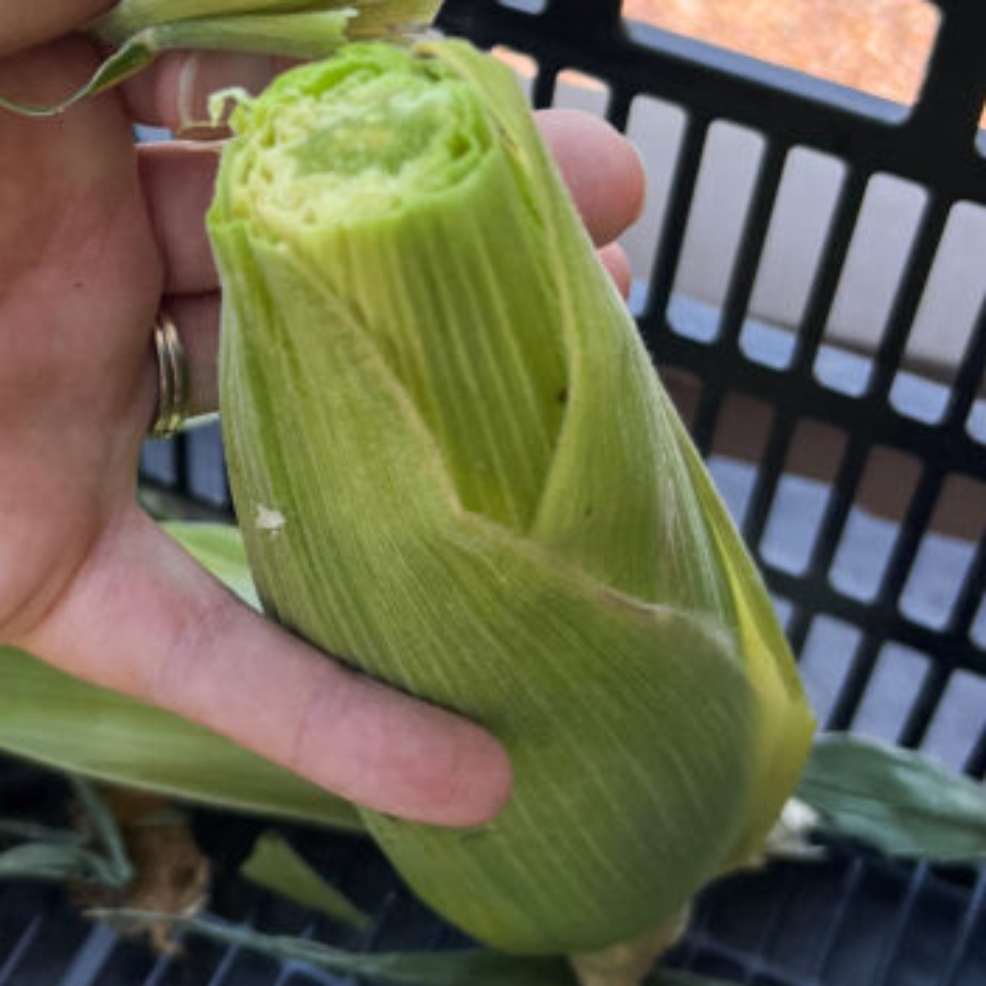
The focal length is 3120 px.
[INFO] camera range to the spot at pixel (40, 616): 53.2 cm
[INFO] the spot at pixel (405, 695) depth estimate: 48.1 cm
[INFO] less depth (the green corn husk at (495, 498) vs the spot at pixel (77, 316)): the green corn husk at (495, 498)
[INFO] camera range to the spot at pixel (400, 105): 41.5 cm
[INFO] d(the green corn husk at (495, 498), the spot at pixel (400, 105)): 6.2 cm
